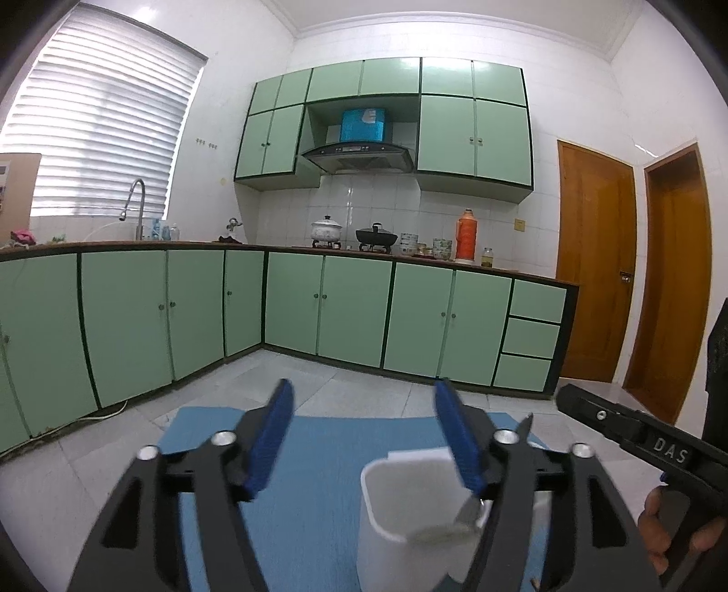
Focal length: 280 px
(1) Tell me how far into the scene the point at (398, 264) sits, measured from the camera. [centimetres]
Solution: 165.5 centimetres
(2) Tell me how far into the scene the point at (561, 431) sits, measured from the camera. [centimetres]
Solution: 114.0 centimetres
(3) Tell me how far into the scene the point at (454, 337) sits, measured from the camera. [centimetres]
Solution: 162.1 centimetres
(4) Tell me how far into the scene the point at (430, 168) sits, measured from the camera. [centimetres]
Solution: 158.7 centimetres
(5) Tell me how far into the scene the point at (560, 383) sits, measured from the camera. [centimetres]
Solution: 176.9 centimetres
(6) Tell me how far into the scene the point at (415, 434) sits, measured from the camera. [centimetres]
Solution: 38.6 centimetres
